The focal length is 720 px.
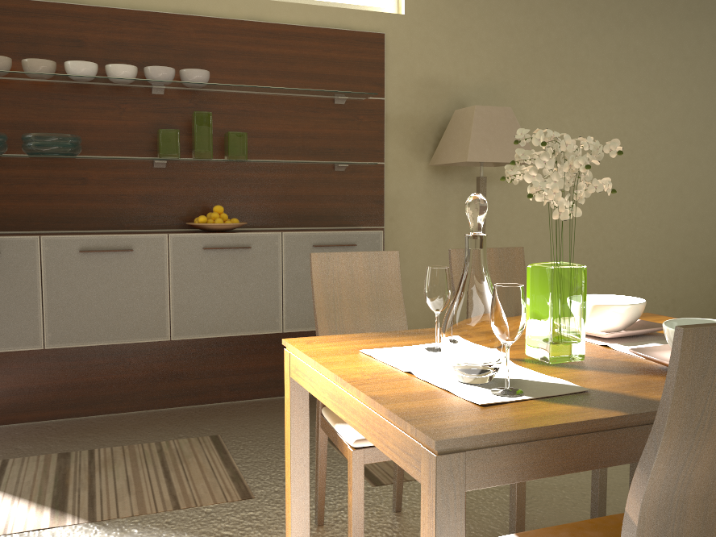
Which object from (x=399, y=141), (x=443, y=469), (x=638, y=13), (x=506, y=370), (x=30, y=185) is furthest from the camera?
(x=638, y=13)

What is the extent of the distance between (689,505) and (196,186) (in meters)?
3.40

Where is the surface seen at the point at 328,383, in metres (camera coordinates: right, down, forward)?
(-0.07, 0.29, 1.79)

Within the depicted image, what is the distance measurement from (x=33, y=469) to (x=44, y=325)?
721 millimetres

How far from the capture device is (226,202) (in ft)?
13.8

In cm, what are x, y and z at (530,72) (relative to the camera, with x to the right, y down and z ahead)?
(120, -136, 492)

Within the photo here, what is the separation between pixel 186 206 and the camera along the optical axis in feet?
13.5

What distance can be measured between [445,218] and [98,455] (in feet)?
8.49

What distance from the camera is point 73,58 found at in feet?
12.6

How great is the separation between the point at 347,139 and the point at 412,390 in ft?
10.1

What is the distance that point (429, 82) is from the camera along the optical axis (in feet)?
15.3

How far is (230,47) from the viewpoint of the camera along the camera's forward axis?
413 centimetres

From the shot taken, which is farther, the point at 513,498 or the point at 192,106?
the point at 192,106

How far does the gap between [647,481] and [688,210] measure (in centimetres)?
495

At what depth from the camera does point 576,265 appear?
5.98ft

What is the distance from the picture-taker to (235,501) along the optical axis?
9.47 feet

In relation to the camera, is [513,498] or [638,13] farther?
[638,13]

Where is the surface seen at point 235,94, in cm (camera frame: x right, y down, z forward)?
(-72, -101, 416)

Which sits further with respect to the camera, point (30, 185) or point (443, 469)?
point (30, 185)

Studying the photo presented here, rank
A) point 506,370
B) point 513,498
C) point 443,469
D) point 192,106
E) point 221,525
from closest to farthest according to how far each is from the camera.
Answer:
point 443,469 < point 506,370 < point 513,498 < point 221,525 < point 192,106

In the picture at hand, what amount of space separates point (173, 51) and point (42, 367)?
189 cm

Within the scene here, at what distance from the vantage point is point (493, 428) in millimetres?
1306

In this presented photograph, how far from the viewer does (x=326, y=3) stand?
446 centimetres
